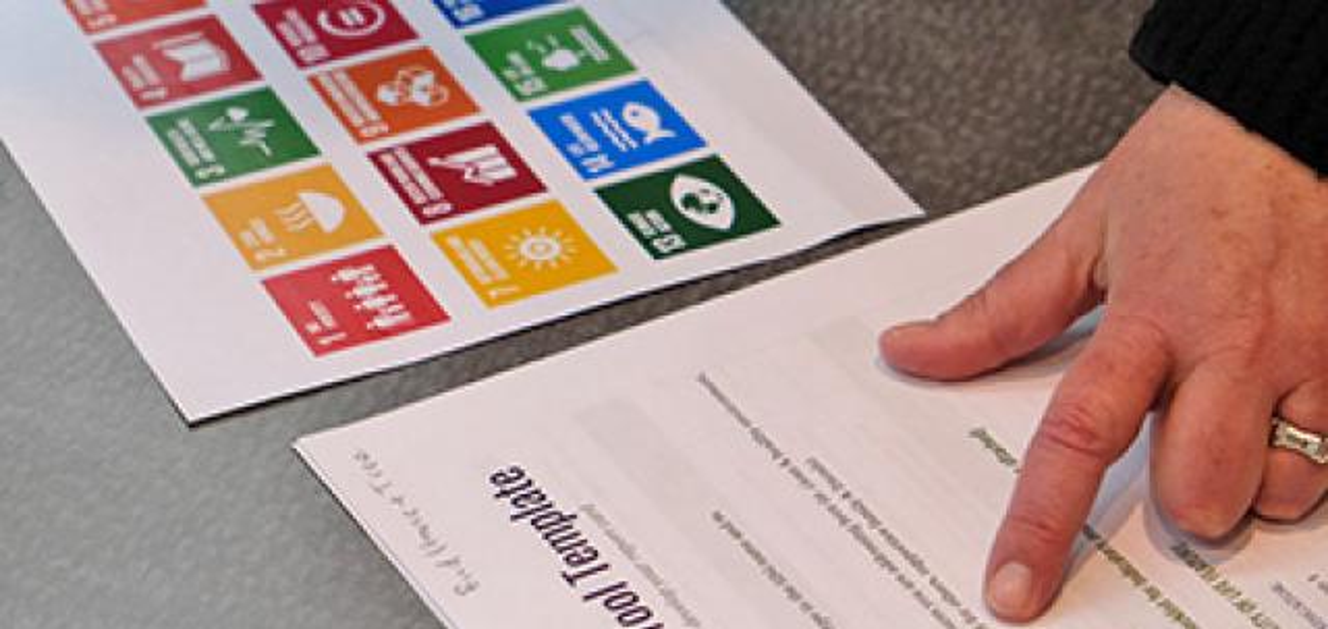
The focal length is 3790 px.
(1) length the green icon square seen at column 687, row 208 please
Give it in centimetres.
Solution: Around 4.4 cm long.
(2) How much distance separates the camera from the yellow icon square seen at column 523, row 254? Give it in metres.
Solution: It's roughly 1.016 m from the lens.
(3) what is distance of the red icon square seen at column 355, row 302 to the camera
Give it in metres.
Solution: About 0.995 m from the camera.
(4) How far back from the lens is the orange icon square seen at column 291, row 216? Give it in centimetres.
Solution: That's 102.0 cm.
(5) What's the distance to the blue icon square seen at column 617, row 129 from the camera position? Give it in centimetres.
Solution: Estimated at 105.8 cm.
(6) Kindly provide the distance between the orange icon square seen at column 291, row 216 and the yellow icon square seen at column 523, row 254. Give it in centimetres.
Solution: Roughly 6.4 cm in a straight line.
